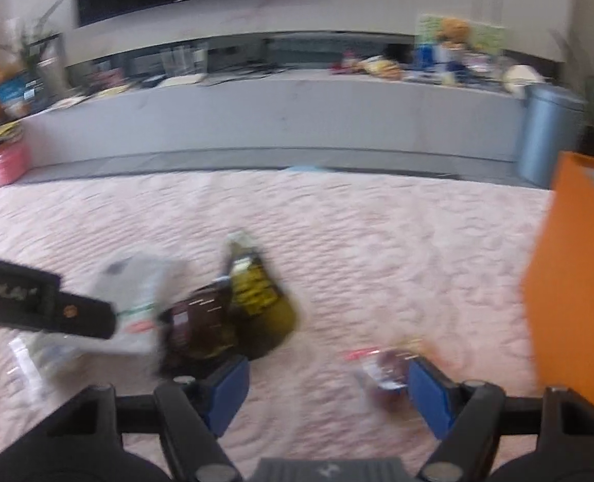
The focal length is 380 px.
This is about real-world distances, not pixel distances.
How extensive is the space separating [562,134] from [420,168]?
1.980 ft

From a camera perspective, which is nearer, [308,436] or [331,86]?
[308,436]

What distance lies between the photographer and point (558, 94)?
114.2 cm

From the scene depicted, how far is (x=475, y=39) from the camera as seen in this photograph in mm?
1437

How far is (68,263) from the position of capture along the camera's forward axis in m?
0.320

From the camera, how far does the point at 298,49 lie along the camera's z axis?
1.650 m

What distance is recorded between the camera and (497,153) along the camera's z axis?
1.495 metres

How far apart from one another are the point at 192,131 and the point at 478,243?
1.546m

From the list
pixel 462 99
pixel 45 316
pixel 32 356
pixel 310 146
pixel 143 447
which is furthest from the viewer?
pixel 310 146

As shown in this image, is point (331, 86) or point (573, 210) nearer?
point (573, 210)

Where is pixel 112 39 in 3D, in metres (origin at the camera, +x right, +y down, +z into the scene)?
(-0.959, -1.042, 1.626)

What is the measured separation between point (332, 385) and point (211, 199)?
0.252m

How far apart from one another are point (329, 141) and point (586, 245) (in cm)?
149.7

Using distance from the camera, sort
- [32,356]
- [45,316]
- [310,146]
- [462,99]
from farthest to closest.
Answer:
[310,146] > [462,99] > [32,356] > [45,316]

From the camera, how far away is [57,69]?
1677 mm

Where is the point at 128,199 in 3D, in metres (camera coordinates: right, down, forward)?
(-0.195, -0.051, 0.417)

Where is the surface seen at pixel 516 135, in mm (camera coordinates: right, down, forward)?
(930, -479, 1431)

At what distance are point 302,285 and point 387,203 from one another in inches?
5.71

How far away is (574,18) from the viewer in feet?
4.207

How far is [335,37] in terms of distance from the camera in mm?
1598

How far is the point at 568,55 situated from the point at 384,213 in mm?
1835

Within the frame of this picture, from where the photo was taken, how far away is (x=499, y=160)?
1513mm

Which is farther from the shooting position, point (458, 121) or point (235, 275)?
point (458, 121)
